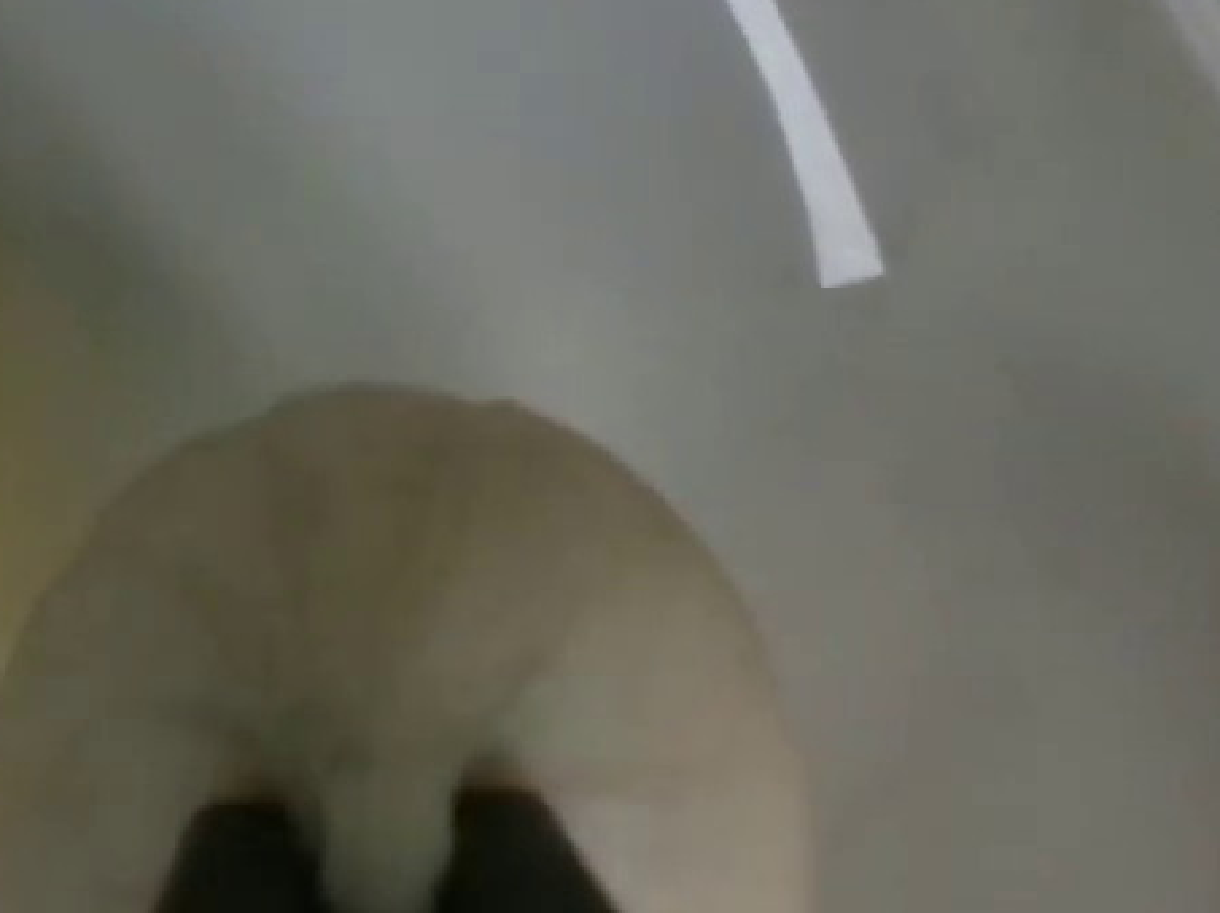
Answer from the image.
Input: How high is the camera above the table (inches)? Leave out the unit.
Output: 6.5
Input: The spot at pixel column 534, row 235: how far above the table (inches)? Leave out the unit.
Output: 0.0
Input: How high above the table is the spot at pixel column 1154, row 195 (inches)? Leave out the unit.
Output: 0.8
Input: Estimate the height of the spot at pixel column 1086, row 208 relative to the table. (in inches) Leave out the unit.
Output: 0.7
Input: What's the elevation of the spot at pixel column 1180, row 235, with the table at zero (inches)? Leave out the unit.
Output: 0.8
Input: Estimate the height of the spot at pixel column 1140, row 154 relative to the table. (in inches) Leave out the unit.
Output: 0.8
